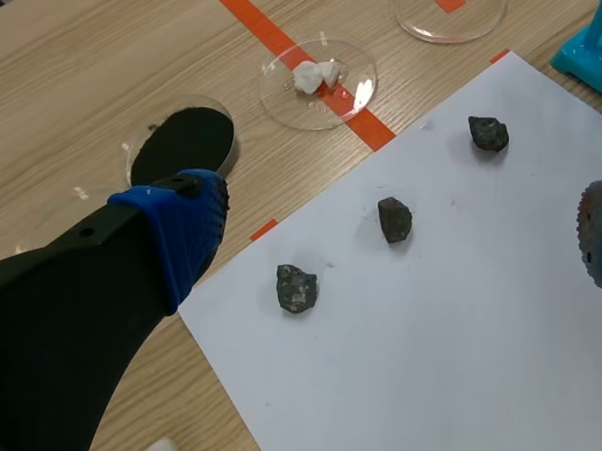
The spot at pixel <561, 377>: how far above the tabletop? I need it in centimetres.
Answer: 0 centimeters
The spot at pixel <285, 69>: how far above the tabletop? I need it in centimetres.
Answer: 0 centimeters
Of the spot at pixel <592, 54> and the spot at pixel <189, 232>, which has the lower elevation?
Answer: the spot at pixel <592, 54>
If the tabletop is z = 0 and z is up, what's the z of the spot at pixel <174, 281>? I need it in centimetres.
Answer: 18 centimeters
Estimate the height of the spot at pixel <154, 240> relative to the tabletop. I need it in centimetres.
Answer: 19 centimeters
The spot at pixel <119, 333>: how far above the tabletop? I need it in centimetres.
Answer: 19 centimeters
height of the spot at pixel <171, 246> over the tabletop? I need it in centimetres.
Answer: 18 centimeters
